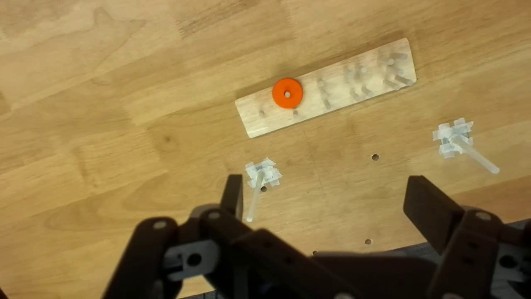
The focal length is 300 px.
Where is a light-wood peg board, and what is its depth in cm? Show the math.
Position in the image: (340, 89)
Opposite edges: (242, 121), (412, 60)
Size in the image = √((412 - 242)² + (121 - 60)²) = 181 px
Real size ≈ 21.7 cm
Depth = focal length · real size / size in the image = 300 · 21.7 / 181 = 36.0 cm
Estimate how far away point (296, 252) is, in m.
0.088
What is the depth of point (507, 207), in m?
0.420
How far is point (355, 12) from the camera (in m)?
0.350
